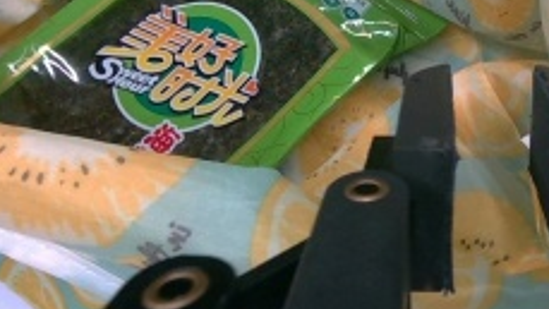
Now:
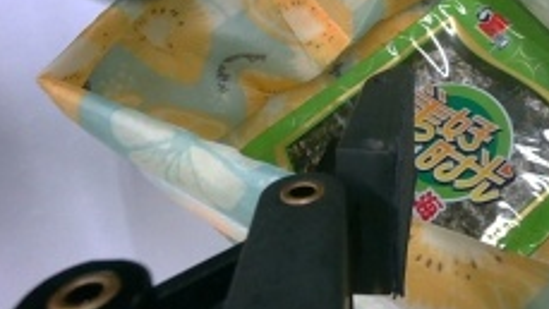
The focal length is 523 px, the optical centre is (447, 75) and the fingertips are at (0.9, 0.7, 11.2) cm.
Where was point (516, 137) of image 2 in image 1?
[263, 51]
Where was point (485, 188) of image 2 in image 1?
[228, 109]
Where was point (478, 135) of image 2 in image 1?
[221, 55]
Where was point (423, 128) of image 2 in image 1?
[159, 57]
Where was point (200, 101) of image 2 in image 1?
out of view
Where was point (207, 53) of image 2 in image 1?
out of view
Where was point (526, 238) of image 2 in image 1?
[267, 154]
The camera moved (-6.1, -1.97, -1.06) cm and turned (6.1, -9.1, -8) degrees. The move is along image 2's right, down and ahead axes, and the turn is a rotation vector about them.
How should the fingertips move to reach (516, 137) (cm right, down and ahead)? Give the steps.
Match in image 1: (263, 51)
Lens distortion: small
Without the rotation = (263, 51) rotated by (-6.1, 9.1, 8) degrees = (353, 88)
Parallax in x = 353 − 516 = -163 px
Pixels from centre = 353 − 447 = -94 px
Depth = (focal length × move right − pixels from centre × move ahead) / parallax = (523 × (-6.1) − (-94) × (-1.06)) / (-163) = (-3190.3 − 99.64) / (-163) = -3289.94 / (-163) = 20.2 cm
Right of the camera = (x − centre x) × depth / focal length = (516 − 447) × 20.2 / 523 = 2.7 cm
Down from the camera = (y − centre y) × depth / focal length = (137 − 75) × 20.2 / 523 = 2.4 cm
From the fingertips = (right, down, depth) − fingertips = (2.7, 2.4, 20.2) − (0.9, 0.7, 11.2) = (1.8, 1.7, 9.0) cm
If I closed now, would that point be between the fingertips? no
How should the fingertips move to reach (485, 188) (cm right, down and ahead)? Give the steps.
Match in image 1: (228, 109)
Lens distortion: small
Without the rotation = (228, 109) rotated by (-6.1, 9.1, 8) degrees = (312, 138)
Parallax in x = 312 − 485 = -173 px
Pixels from centre = 312 − 447 = -135 px
Depth = (focal length × move right − pixels from centre × move ahead) / parallax = (523 × (-6.1) − (-135) × (-1.06)) / (-173) = (-3190.3 − 143.1) / (-173) = -3333.4 / (-173) = 19.3 cm
Right of the camera = (x − centre x) × depth / focal length = (485 − 447) × 19.3 / 523 = 1.4 cm
Down from the camera = (y − centre y) × depth / focal length = (188 − 75) × 19.3 / 523 = 4.2 cm
From the fingertips = (right, down, depth) − fingertips = (1.4, 4.2, 19.3) − (0.9, 0.7, 11.2) = (0.5, 3.5, 8.1) cm
If I closed now, would that point be between the fingertips? no
